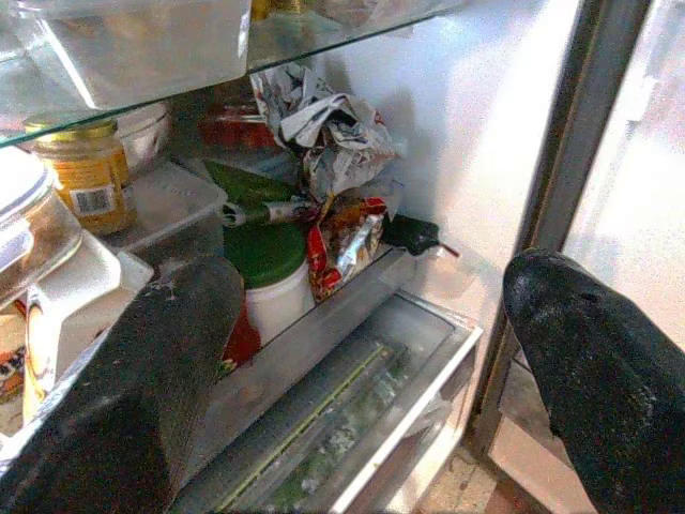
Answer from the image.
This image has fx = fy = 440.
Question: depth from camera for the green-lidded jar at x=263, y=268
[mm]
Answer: 433 millimeters

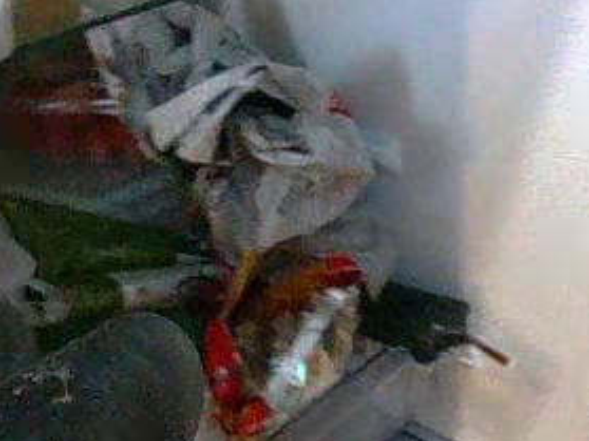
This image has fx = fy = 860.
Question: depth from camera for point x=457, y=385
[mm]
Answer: 598 millimeters

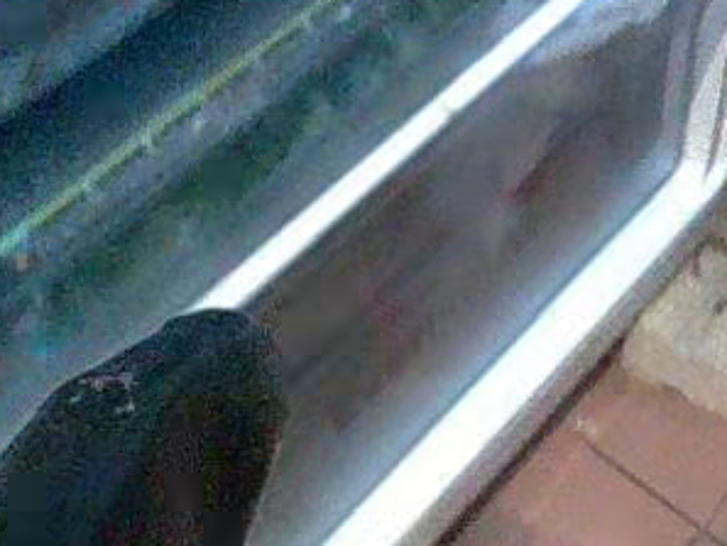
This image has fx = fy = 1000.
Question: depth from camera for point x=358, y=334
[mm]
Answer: 475 millimeters

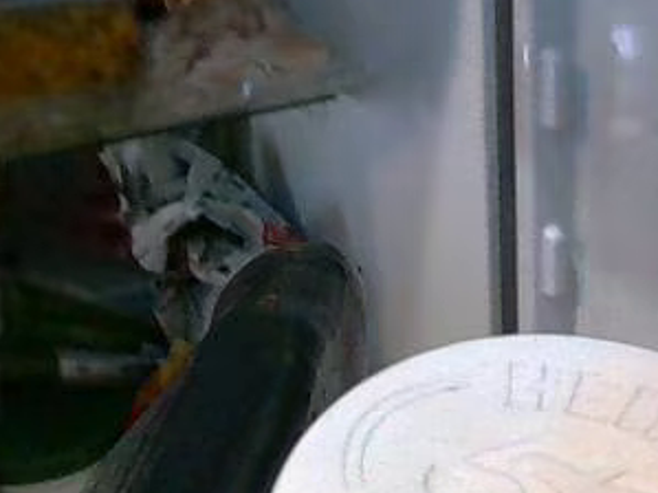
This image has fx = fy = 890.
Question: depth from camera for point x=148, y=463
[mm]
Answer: 63 millimeters

